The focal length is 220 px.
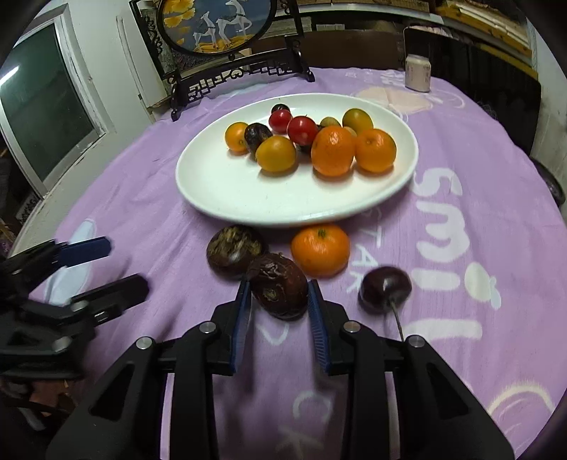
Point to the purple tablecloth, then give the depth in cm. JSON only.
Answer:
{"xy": [149, 198], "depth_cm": 24.2}

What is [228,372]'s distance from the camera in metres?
0.06

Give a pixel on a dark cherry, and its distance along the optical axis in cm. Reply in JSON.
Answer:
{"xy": [385, 288], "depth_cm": 10.7}

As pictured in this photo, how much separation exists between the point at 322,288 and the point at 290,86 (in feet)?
1.63

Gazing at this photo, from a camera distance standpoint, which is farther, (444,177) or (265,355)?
(444,177)

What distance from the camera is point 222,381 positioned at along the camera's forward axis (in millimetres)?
108

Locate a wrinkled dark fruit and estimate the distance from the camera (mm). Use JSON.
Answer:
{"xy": [236, 251], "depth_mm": 141}

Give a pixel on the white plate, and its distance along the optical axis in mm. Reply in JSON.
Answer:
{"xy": [227, 198], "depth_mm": 200}

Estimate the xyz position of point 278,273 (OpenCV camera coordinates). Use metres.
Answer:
(-0.001, 0.022, 0.111)

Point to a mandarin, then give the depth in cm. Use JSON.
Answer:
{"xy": [320, 249], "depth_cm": 12.9}

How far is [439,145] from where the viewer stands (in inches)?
8.17

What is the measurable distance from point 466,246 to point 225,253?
0.606 ft

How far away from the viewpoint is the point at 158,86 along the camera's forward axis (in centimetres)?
112.5

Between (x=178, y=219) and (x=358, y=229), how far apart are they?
0.17 meters

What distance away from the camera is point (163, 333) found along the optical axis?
0.437 feet

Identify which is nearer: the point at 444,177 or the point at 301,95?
the point at 444,177

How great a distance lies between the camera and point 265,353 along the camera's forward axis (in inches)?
4.64

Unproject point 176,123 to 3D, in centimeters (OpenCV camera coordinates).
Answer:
(-26.5, -27.4, 45.9)

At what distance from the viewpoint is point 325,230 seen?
13.4 centimetres

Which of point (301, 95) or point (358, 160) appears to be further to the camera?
point (301, 95)

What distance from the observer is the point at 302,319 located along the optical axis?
0.13 m

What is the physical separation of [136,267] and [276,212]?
0.475 ft
